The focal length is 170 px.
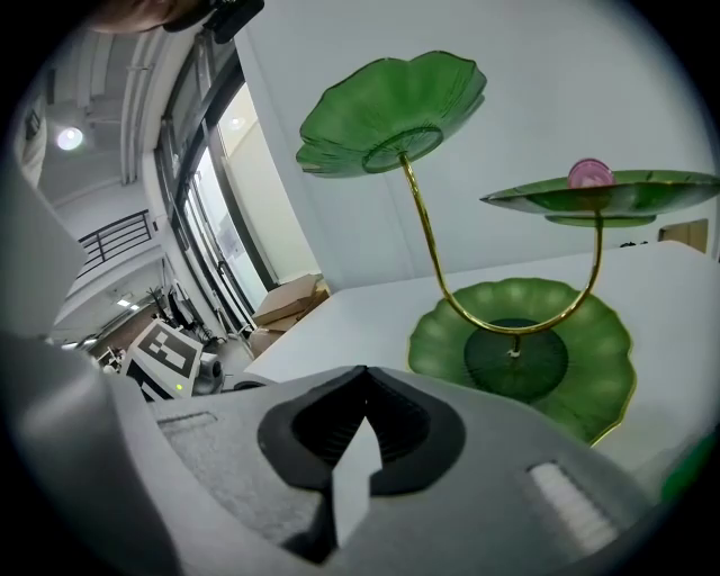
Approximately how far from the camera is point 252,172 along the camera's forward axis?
1.02 meters

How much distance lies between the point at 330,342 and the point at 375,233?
38.5 centimetres

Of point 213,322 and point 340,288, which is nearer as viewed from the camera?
point 340,288

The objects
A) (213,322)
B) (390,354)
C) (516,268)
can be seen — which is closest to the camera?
(390,354)

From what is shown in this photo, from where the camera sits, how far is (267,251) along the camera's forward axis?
133.8cm

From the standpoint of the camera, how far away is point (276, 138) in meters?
0.51

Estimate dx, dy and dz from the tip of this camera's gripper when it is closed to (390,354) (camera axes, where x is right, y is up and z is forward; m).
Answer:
(0.053, -0.065, 0.160)

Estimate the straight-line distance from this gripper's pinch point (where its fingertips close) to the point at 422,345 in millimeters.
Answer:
122

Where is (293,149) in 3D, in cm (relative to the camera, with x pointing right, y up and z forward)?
(-26.5, 51.2, 51.8)

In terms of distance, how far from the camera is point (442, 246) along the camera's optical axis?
497 mm

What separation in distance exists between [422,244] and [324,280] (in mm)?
432

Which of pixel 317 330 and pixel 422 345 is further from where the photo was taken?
pixel 317 330

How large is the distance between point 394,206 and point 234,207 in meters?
1.46

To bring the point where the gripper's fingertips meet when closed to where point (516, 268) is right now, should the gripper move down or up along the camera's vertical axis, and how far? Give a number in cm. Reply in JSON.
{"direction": "up", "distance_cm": 8.9}

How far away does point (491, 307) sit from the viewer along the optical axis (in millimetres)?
222

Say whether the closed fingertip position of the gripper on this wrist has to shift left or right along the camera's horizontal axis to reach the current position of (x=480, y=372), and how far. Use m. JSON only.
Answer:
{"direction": "right", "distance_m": 0.138}

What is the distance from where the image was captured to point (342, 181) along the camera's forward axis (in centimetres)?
52.5

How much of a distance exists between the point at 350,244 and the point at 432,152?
1.332 ft

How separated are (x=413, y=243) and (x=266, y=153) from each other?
3.865 ft

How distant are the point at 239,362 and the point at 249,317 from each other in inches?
27.50

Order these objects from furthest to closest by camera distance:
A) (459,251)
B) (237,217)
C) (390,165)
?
(237,217) → (459,251) → (390,165)

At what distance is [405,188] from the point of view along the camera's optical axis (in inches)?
18.34

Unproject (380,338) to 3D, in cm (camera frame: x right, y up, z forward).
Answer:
(3.4, -10.4, 31.6)

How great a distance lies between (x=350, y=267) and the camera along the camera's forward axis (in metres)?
0.67

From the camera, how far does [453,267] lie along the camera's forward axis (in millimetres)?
507

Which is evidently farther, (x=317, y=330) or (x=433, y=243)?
(x=317, y=330)

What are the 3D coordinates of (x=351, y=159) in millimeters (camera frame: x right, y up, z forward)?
(-9, 98, 116)
